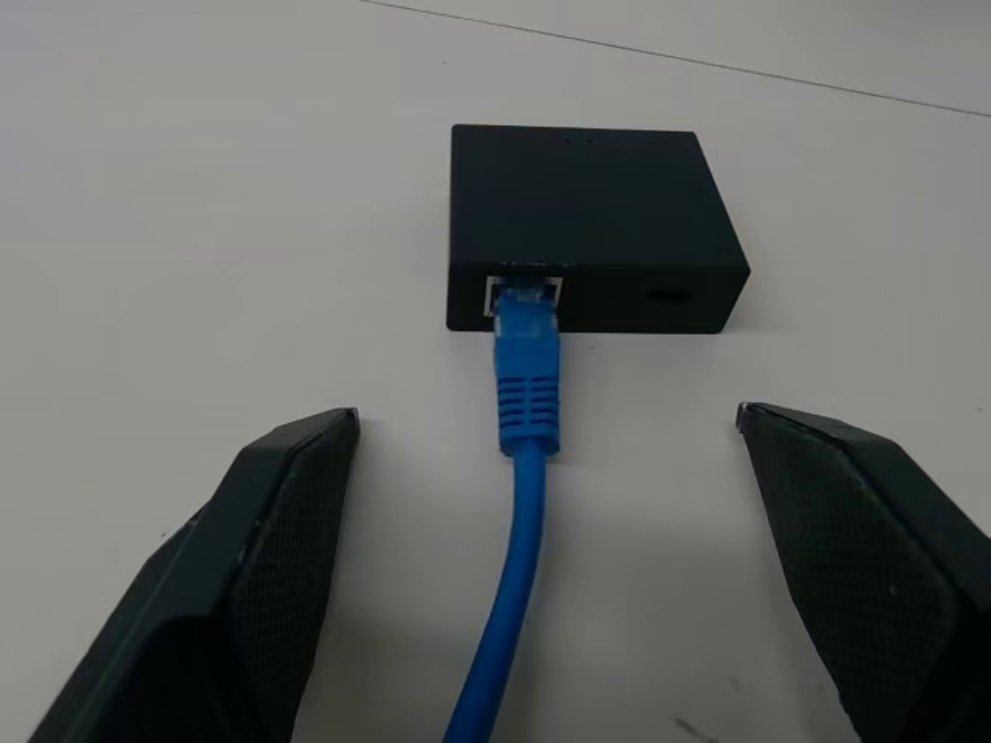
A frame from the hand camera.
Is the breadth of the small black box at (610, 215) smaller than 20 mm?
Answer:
No
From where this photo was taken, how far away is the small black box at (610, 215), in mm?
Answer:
111 mm
